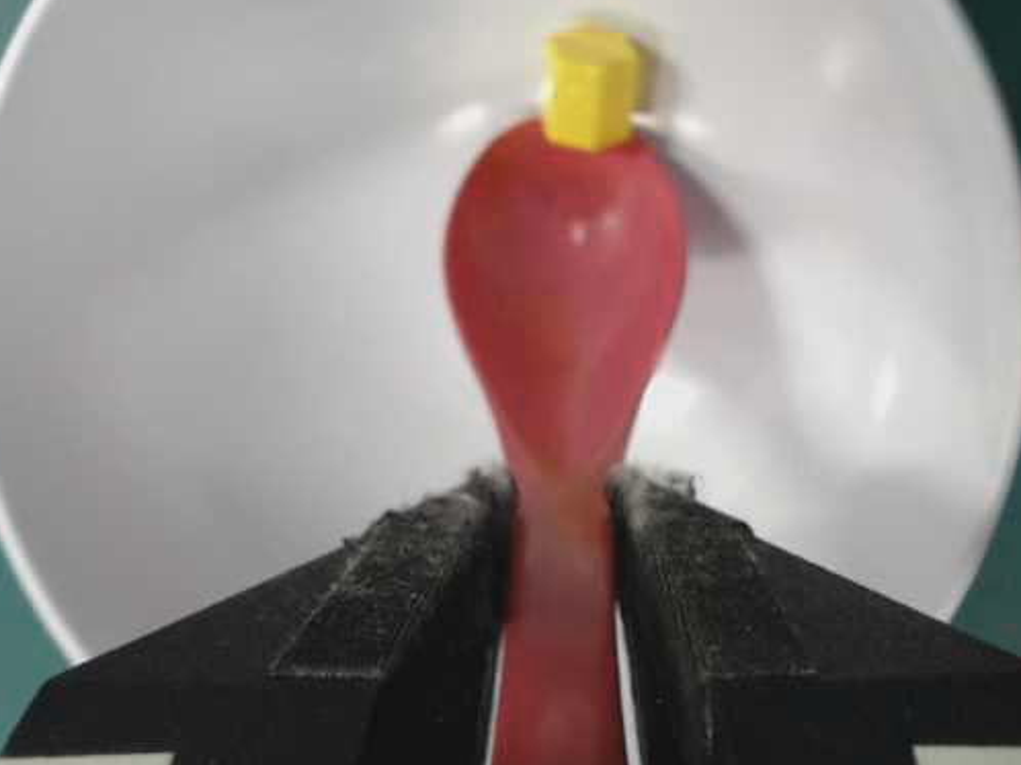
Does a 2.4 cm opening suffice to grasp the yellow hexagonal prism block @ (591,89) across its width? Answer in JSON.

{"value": true}

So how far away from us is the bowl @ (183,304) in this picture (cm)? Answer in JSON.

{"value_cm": 21.7}

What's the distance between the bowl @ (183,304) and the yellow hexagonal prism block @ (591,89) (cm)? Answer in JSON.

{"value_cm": 7.6}

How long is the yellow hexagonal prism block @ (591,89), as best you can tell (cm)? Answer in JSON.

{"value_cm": 1.8}

